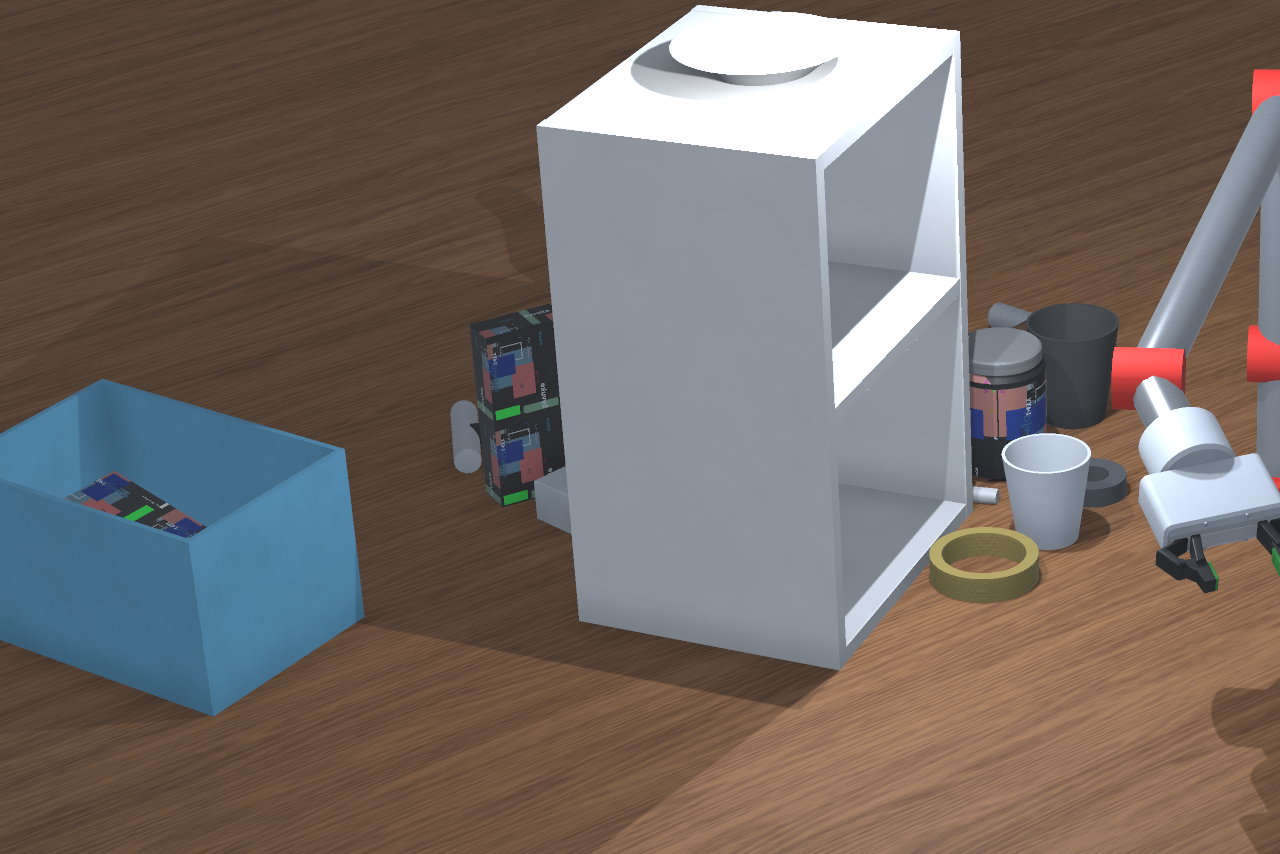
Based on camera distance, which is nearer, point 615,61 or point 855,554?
point 855,554

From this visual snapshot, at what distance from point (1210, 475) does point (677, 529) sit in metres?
0.493

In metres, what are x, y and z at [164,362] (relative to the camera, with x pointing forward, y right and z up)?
(3.577, -0.504, 0.068)

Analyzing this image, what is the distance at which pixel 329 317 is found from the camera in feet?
11.987

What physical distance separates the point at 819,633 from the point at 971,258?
88.1cm

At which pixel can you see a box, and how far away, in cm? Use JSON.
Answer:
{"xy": [517, 402], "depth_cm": 318.7}

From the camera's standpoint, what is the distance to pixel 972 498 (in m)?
3.148

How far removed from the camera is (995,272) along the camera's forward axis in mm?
3641

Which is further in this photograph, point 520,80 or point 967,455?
point 520,80

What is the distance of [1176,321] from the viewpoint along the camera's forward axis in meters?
2.791

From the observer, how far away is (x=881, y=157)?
9.903ft

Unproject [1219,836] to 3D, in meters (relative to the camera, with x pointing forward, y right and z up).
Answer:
(2.642, 0.453, -0.320)

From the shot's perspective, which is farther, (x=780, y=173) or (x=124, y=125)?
(x=124, y=125)

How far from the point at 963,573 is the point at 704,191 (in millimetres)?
464

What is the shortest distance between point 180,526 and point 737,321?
21.61 inches

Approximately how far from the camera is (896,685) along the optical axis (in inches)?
113.41

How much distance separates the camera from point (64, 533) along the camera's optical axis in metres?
2.936

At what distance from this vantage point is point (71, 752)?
2.874 meters

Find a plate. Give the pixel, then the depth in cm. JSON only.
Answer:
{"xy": [760, 46], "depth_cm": 293.4}
